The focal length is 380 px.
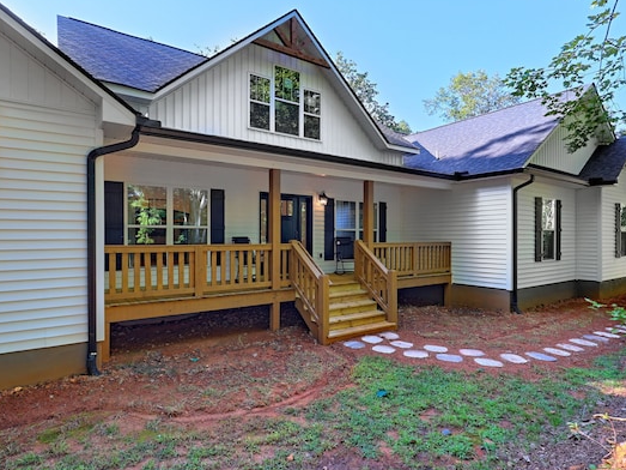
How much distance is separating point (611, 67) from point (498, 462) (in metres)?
8.46

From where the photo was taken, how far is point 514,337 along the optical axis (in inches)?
288

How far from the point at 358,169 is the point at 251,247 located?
308 cm

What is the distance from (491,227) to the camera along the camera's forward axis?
9727 millimetres

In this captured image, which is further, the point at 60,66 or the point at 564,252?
the point at 564,252

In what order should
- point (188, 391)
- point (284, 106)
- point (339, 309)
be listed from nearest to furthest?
point (188, 391) < point (339, 309) < point (284, 106)

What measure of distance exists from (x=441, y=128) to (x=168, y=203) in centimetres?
1107

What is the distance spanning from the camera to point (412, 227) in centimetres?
1170

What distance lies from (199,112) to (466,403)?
6640mm

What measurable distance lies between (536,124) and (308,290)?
8.56 m

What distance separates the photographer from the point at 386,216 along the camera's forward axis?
457 inches

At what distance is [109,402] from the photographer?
4.04m

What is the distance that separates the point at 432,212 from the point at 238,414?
8.76 meters

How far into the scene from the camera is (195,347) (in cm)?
618

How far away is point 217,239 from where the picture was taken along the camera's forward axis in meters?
8.04

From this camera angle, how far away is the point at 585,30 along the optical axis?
7.62 m

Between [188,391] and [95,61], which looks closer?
[188,391]

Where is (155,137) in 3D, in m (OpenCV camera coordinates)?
(-2.36, -1.46, 5.51)

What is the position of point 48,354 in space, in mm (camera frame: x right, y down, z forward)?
(-3306, 1487, 4527)

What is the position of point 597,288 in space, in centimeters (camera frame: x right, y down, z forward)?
(849, 159, 1163)

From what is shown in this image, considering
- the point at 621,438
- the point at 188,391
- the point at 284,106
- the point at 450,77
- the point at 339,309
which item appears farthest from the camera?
the point at 450,77

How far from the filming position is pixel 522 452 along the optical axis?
3.29m
